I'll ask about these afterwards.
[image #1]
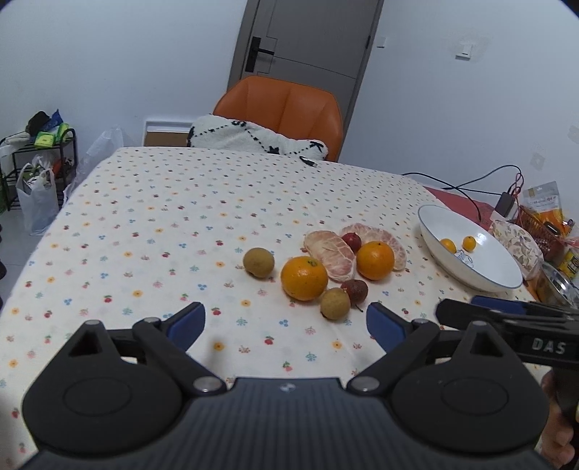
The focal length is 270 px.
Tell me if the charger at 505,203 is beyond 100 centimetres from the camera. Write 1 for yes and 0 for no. 0
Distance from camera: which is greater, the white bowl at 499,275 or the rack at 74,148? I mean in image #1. the rack
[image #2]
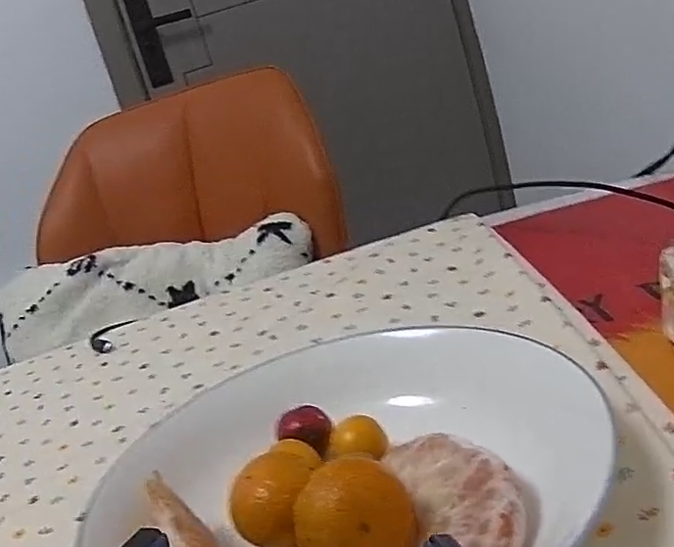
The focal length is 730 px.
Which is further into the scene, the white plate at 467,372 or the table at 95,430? the table
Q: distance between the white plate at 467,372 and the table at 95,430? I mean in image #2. 23.8 centimetres
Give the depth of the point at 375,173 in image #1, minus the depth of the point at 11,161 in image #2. -104.9 centimetres
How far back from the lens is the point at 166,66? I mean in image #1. 122.2 centimetres
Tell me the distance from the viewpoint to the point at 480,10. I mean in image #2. 167.8 centimetres
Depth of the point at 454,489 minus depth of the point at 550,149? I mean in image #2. -131.8 centimetres
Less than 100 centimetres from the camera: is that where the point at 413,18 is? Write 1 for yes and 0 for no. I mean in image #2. 0
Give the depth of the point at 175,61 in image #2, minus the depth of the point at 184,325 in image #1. 155.0 centimetres
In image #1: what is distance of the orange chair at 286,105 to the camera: 91.8 centimetres
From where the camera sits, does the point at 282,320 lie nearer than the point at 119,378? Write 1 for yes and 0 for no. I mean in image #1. 0
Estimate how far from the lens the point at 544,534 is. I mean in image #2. 22.2 centimetres
